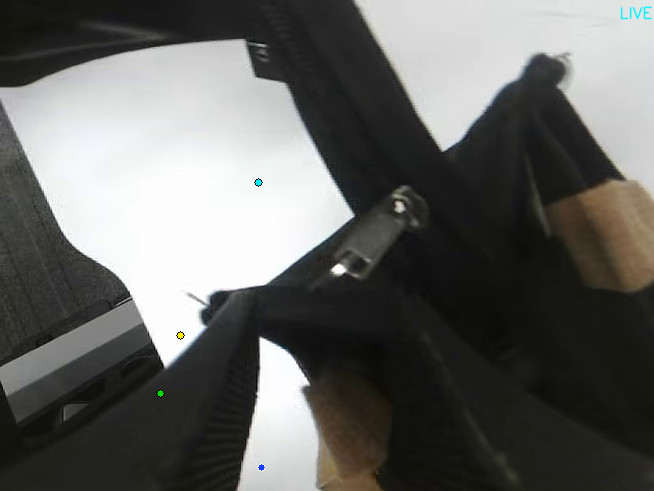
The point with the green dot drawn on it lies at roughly 0.077 meters from the camera.
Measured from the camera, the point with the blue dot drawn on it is 0.324 meters away.
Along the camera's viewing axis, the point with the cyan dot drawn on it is 0.334 meters out.
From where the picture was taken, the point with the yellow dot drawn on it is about 0.337 meters away.
